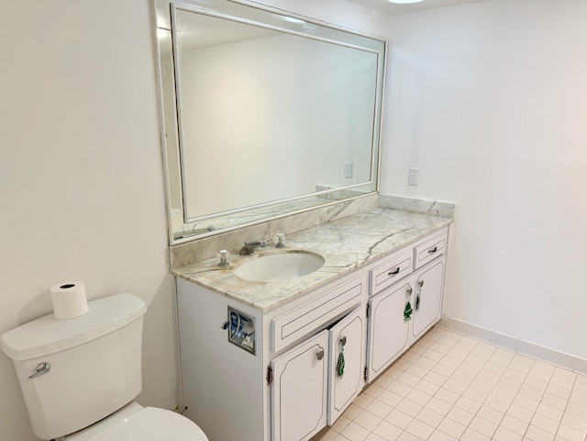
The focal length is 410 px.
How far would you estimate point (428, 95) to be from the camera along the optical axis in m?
2.67

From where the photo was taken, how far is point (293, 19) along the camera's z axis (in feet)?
6.89

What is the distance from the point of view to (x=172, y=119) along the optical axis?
1.67 meters

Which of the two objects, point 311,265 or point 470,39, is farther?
point 470,39

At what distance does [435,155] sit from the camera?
8.90ft

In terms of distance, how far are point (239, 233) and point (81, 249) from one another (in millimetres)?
732

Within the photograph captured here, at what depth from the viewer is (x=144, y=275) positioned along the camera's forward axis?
5.50 ft

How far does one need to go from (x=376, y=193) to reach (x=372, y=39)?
3.38 feet

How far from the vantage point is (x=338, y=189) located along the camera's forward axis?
270 cm

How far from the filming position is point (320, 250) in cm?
206

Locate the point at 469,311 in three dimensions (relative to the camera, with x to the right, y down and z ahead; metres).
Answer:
(1.19, 0.62, 2.79)

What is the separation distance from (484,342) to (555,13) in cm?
199

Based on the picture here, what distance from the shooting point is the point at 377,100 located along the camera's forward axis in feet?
9.23

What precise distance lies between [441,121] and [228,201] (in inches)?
59.8

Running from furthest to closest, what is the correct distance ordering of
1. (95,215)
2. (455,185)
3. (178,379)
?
(455,185) > (178,379) > (95,215)

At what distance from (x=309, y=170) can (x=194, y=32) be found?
1.11m

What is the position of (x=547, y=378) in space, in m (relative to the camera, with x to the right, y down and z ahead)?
(1.47, 0.91, 2.38)

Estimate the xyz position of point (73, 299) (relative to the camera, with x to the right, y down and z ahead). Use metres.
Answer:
(-0.73, 0.26, 1.37)

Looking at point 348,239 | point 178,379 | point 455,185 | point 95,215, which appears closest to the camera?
point 95,215

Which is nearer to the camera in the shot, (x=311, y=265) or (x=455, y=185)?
(x=311, y=265)

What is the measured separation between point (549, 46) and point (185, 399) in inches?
103

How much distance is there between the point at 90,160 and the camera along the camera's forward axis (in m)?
1.46

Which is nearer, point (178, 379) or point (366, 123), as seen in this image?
point (178, 379)
